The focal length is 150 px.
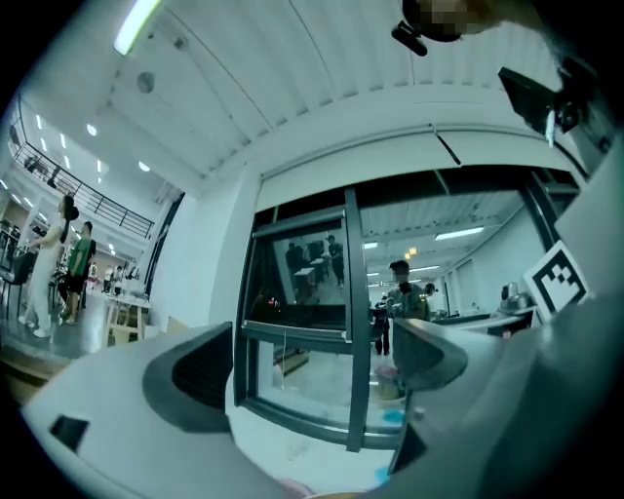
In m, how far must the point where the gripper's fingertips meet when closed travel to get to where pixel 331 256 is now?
0.827

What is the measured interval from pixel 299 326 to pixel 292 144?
1.484 meters

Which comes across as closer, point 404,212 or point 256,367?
point 256,367

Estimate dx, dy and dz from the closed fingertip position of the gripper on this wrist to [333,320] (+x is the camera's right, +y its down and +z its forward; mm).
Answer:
(121, 333, 671)

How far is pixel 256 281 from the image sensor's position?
1.148 meters

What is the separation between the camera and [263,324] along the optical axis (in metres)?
0.929

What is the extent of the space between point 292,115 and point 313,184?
0.806 meters

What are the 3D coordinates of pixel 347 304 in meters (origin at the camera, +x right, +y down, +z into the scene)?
(0.196, 0.284, 0.752)

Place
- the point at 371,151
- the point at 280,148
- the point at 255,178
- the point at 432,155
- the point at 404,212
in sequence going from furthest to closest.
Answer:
the point at 404,212 → the point at 255,178 → the point at 280,148 → the point at 371,151 → the point at 432,155

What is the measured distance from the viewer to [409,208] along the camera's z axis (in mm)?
2270

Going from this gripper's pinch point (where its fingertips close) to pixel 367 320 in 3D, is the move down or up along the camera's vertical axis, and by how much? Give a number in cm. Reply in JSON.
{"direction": "down", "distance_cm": 28.6}

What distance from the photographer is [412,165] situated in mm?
795

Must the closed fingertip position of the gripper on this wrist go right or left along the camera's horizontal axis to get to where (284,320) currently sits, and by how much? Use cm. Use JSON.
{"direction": "left", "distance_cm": 18.6}

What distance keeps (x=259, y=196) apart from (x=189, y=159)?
1.295m

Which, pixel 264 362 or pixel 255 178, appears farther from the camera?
pixel 255 178

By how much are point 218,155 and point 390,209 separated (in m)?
2.738

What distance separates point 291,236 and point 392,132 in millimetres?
1220

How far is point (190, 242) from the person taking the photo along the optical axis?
1.352 m

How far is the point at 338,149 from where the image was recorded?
44.19 inches

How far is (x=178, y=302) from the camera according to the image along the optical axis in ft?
3.544

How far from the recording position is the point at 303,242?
1062 millimetres

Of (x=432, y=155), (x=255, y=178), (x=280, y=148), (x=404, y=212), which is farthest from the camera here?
(x=404, y=212)

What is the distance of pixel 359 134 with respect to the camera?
1016 mm

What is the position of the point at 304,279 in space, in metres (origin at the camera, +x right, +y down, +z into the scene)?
(-0.042, 0.182, 0.961)

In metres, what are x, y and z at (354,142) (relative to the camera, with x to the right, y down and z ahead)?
(0.369, -0.933, 1.056)

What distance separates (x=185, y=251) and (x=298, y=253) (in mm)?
1337

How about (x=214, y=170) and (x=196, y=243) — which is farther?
(x=214, y=170)
